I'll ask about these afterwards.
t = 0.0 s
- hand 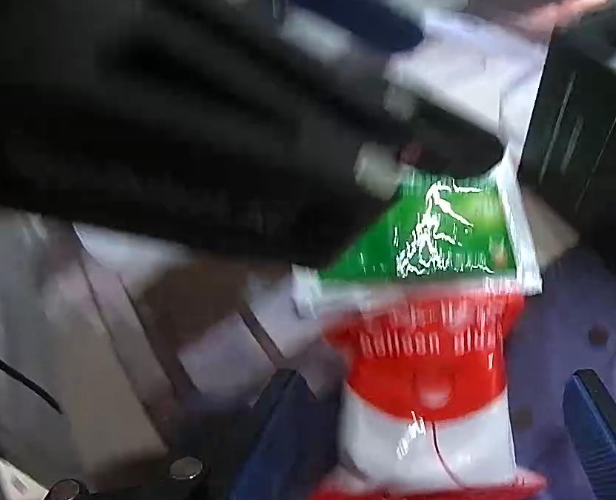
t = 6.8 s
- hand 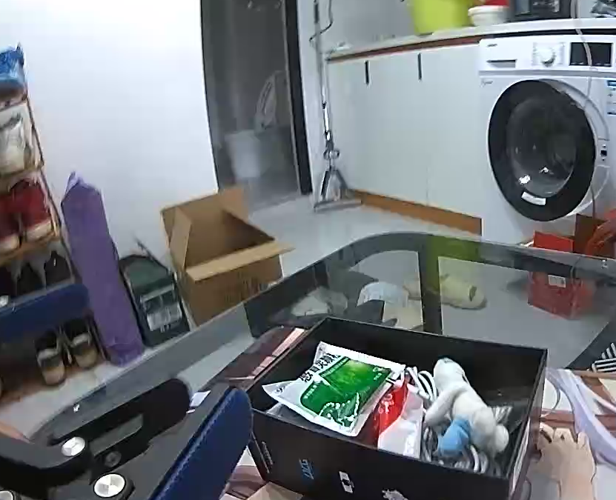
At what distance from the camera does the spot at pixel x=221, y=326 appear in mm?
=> About 564 mm
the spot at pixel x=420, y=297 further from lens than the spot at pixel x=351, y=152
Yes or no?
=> No
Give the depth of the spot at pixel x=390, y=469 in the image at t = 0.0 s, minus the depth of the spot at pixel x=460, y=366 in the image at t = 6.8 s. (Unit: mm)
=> -185 mm
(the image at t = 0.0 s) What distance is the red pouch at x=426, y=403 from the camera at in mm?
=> About 108 mm
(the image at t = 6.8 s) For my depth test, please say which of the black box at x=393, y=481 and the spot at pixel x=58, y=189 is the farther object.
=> The spot at pixel x=58, y=189
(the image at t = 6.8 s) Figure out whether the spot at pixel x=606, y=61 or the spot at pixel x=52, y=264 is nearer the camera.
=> The spot at pixel x=606, y=61
